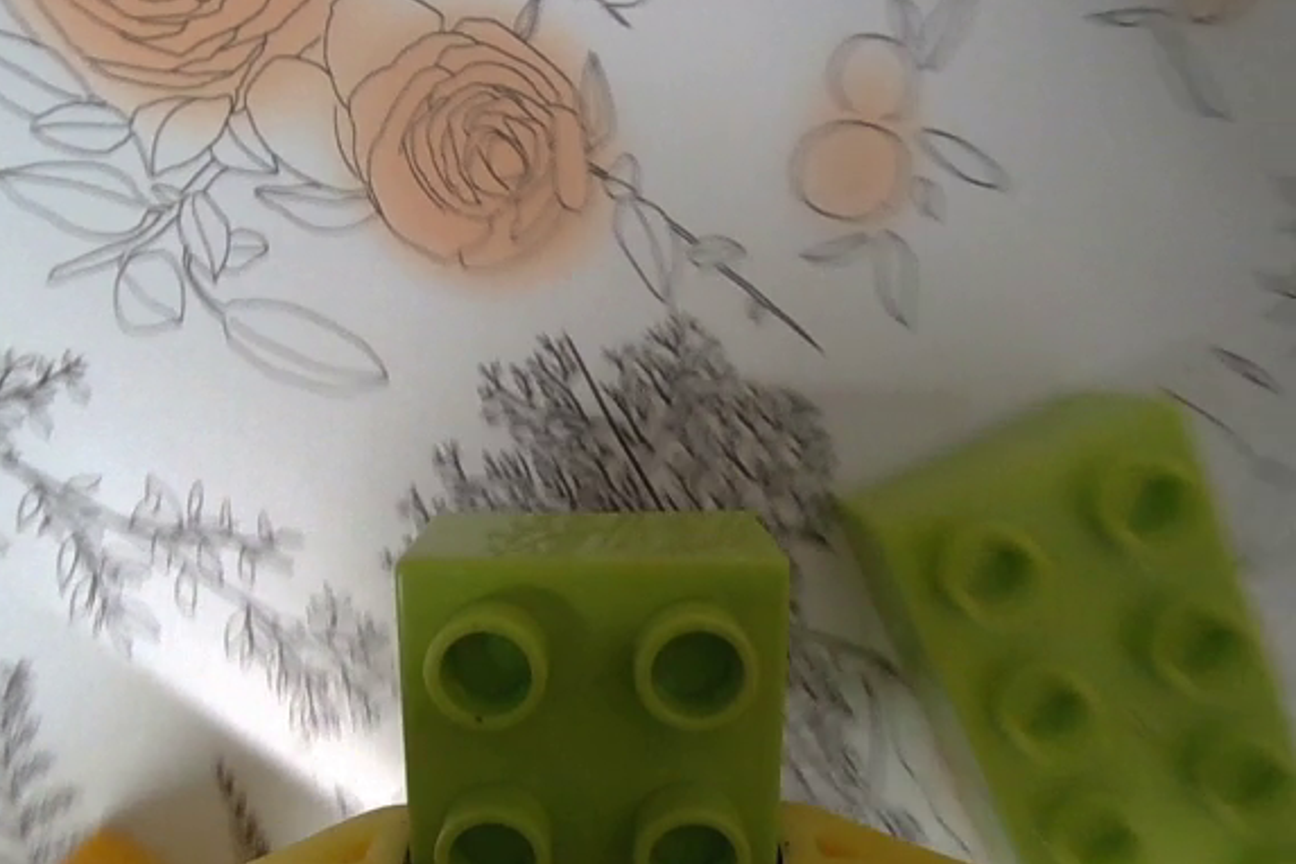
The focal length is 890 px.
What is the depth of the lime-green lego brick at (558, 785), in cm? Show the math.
Real span ≈ 3.0 cm
Edges: (408, 785), (776, 785)
Span in pixels = 776 − 408 = 368 px
Depth = focal length × real span / span in pixels = 890 × 3.0 / 368 = 7.3 cm
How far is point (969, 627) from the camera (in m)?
0.09
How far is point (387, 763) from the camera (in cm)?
11.5
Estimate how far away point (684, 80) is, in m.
0.10
